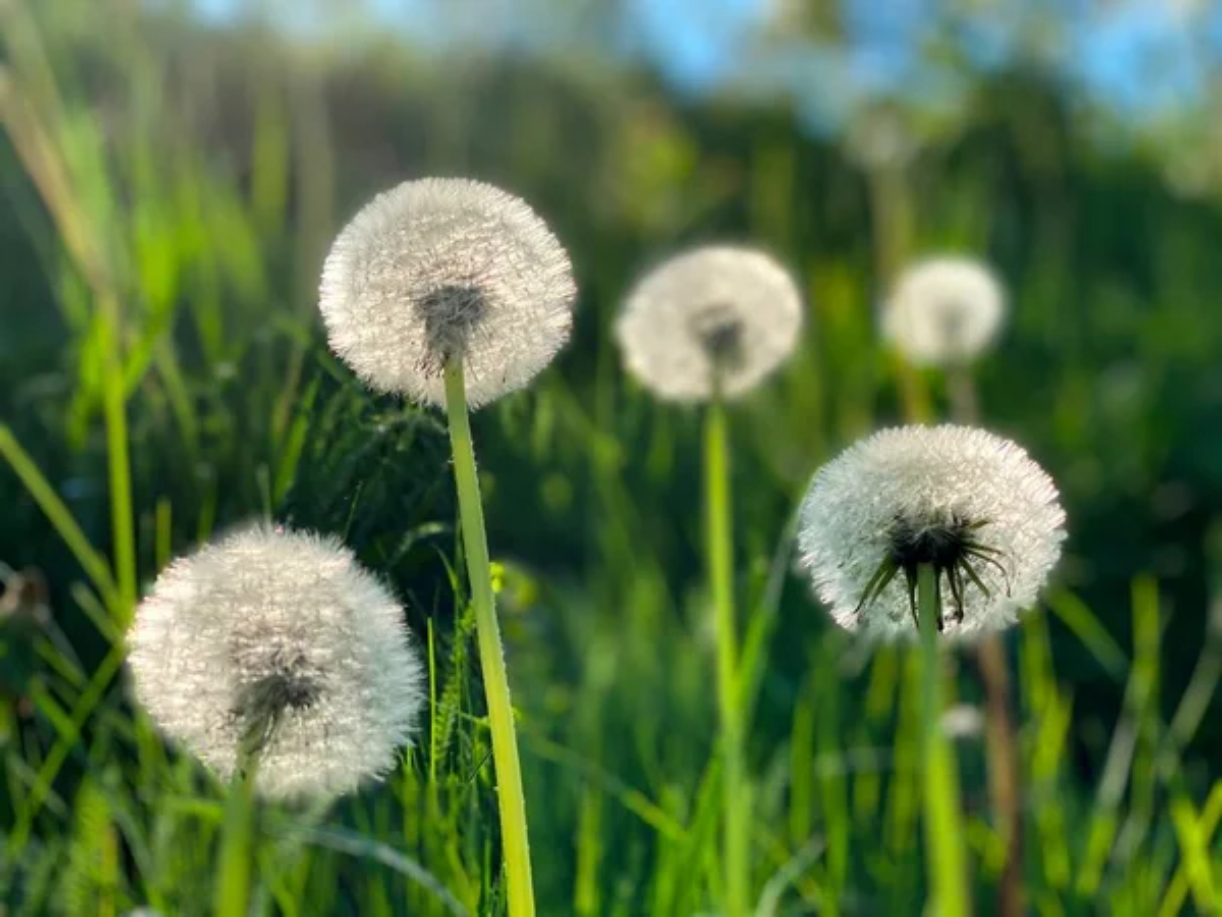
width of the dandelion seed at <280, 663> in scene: 2 inches
